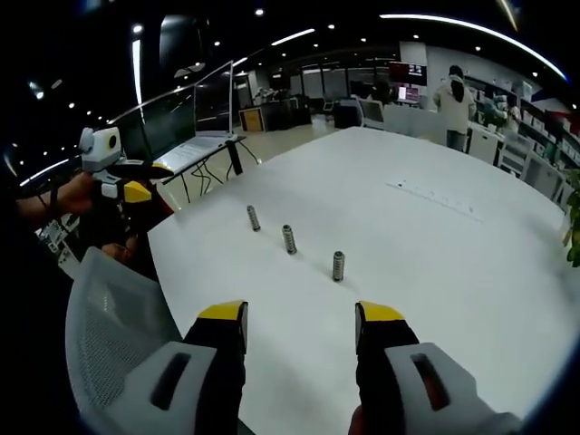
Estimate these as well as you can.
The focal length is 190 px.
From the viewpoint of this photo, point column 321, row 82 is 451.5 cm away.
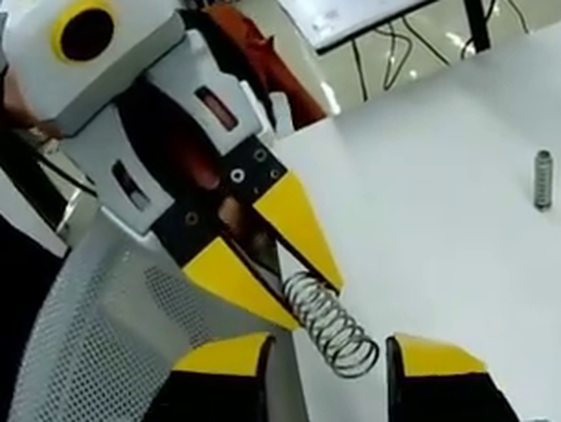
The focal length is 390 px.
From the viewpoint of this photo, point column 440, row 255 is 30.4 cm away.
